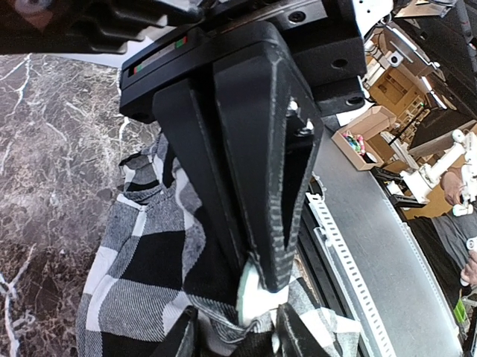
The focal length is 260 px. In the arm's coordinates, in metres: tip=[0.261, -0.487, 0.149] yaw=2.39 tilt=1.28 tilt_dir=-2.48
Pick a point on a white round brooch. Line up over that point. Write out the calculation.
White round brooch: at (250, 295)
Spot straight below the gripper: (238, 314)
Offset right in the image ≈ -0.008 m (as if seen from straight overhead; perspective puts the point's pixel right of the landing spot)
Offset up in the image ≈ 0.000 m
Image right, in the arm's axes = (cos(yaw), sin(yaw)) = (cos(2.39), sin(2.39)) = (-0.731, 0.683)
Image up, in the arm's axes = (-sin(yaw), cos(yaw)) = (-0.683, -0.731)
Move = offset right * image right + offset up * image up = -0.008 * (-0.731, 0.683) + 0.000 * (-0.683, -0.731) = (0.006, -0.005) m
New position = tip + move = (0.261, -0.487) + (0.006, -0.005) = (0.267, -0.492) m
Length of the move = sqrt(0.006^2 + (-0.005)^2) = 0.008 m
Lined up already (within 0.02 m)? 0.008 < 0.02, so yes
